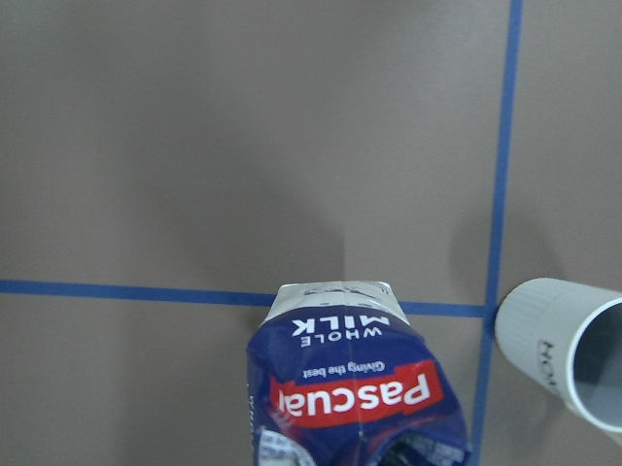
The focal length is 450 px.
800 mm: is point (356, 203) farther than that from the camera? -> No
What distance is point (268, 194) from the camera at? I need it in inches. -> 13.4 in
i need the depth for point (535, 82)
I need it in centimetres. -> 35.4 cm
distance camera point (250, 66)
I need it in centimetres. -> 33.4 cm
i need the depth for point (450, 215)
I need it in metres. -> 0.354 m
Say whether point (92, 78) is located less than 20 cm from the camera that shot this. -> No
